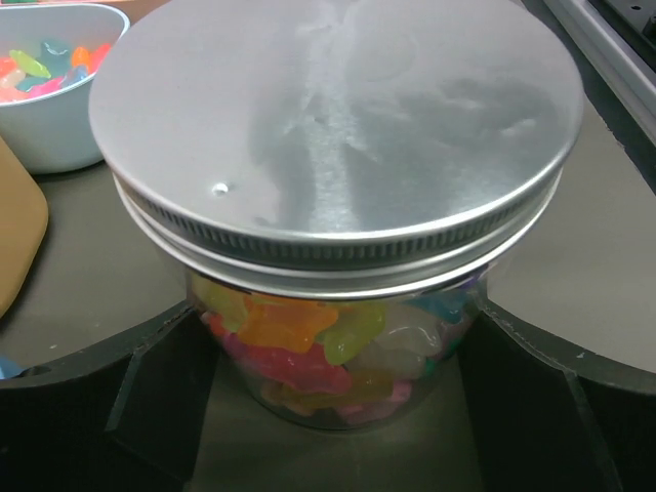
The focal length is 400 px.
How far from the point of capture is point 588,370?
7.2cm

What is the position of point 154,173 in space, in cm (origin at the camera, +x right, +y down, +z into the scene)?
(-2.5, -1.0, 5.5)

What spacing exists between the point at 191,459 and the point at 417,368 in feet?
0.233

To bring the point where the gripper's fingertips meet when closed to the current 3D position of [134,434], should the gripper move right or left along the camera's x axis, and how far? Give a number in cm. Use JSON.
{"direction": "left", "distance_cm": 4.3}

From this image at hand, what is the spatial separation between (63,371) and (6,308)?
103 millimetres

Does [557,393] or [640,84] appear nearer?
[557,393]

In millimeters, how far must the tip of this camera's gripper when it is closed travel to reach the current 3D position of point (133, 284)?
81

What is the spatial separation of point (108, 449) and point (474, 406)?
0.321ft

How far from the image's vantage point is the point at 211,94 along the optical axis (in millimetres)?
65

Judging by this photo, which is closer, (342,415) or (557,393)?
(557,393)

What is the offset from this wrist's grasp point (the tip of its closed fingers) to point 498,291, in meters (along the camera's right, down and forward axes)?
(0.064, -0.002, 0.007)

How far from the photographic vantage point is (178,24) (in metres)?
0.078

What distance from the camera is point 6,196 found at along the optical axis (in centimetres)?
14.8

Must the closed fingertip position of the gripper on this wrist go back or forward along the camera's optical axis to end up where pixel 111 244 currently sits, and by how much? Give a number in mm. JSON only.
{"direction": "forward", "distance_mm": 23}

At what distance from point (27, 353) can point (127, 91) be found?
12.5cm

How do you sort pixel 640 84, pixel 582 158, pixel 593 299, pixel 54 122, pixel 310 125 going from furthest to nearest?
pixel 640 84 → pixel 582 158 → pixel 54 122 → pixel 593 299 → pixel 310 125

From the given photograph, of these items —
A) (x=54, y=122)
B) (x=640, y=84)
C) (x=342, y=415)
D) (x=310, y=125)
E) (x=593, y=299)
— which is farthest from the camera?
(x=640, y=84)

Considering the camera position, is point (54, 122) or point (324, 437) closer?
point (324, 437)

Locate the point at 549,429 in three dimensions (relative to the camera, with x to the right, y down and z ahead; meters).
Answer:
(0.042, 0.036, 0.077)

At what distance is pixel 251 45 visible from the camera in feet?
0.240

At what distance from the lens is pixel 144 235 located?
17.5 centimetres

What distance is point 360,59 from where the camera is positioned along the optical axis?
0.230 feet

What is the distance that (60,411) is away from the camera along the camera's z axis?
0.062 metres

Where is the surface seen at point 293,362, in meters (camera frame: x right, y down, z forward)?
(-0.008, 0.025, 0.085)

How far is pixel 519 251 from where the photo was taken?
0.168 meters

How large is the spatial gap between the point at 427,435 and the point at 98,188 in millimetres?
182

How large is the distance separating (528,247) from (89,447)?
0.164m
